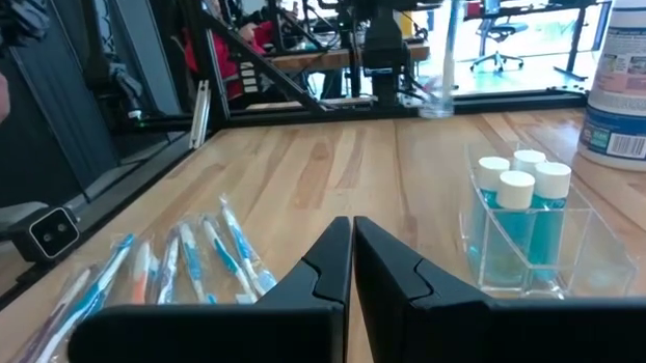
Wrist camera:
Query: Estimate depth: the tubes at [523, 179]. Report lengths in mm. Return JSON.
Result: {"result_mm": 237}
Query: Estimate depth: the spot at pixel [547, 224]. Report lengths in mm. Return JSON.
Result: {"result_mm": 241}
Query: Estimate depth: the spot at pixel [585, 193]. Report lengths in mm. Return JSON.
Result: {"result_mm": 376}
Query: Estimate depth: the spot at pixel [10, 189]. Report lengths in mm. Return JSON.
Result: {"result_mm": 1974}
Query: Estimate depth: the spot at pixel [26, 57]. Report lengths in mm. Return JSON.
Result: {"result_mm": 2061}
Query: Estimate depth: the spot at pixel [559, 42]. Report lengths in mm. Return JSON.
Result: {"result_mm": 3510}
